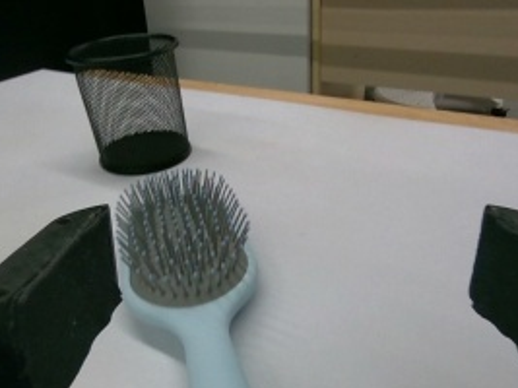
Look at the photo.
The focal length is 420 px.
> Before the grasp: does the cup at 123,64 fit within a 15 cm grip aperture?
yes
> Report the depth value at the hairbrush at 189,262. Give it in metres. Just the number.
0.204
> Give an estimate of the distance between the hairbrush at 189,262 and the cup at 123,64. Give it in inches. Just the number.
7.0
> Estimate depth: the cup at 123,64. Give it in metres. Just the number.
0.309
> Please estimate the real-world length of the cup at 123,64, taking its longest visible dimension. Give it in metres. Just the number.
0.126
